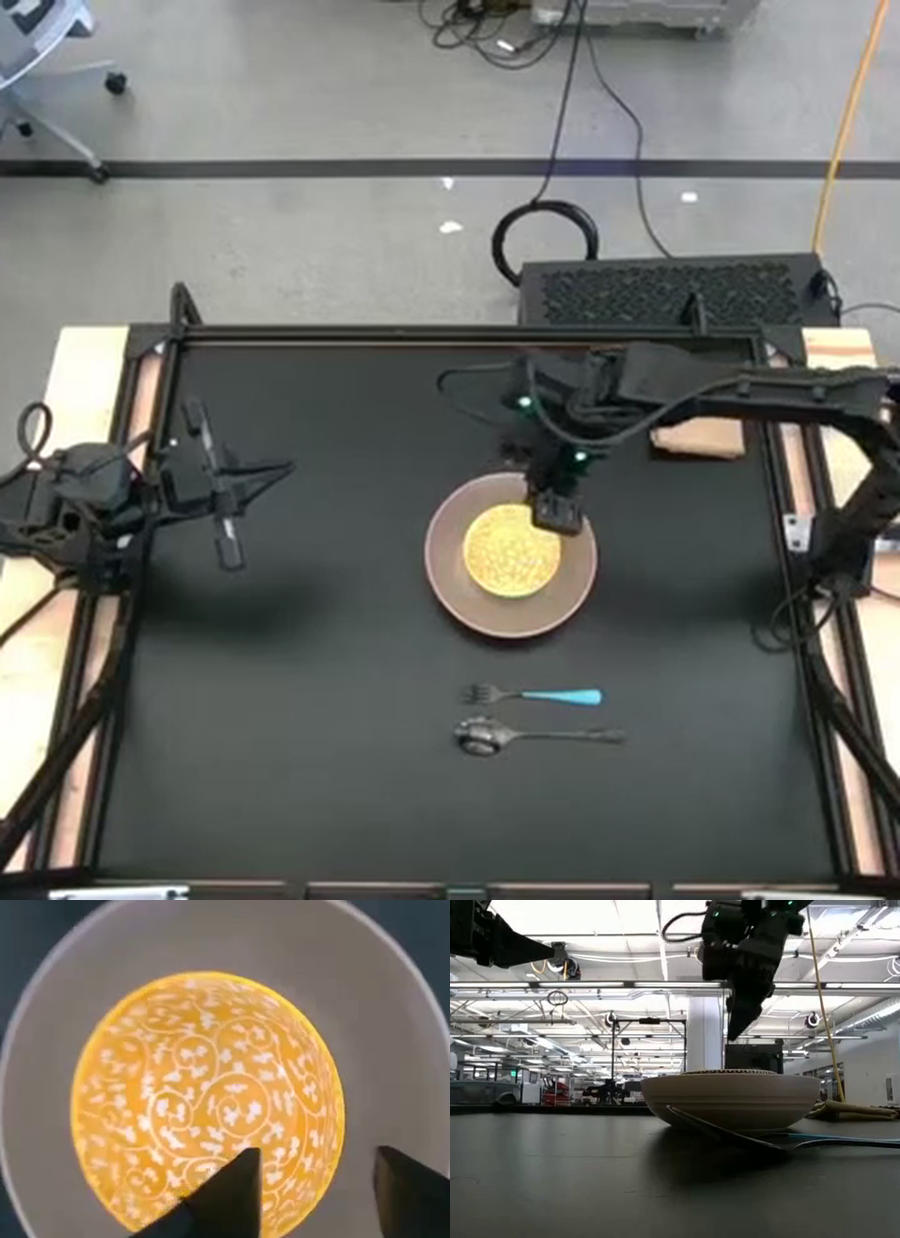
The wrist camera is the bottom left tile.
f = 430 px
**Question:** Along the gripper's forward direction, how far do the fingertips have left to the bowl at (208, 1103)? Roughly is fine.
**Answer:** 8 cm.

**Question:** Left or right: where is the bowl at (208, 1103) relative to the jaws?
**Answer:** Left.

